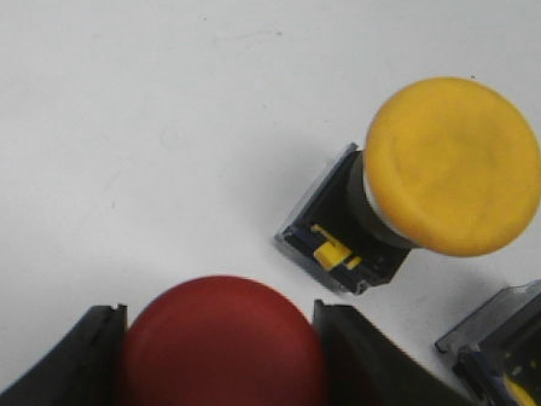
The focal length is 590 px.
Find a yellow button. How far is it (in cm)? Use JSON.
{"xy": [453, 163], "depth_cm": 12.1}
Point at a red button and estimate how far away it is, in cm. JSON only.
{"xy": [222, 377], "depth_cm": 10.3}
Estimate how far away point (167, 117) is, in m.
0.194
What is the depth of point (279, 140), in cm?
19.8
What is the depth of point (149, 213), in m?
0.186
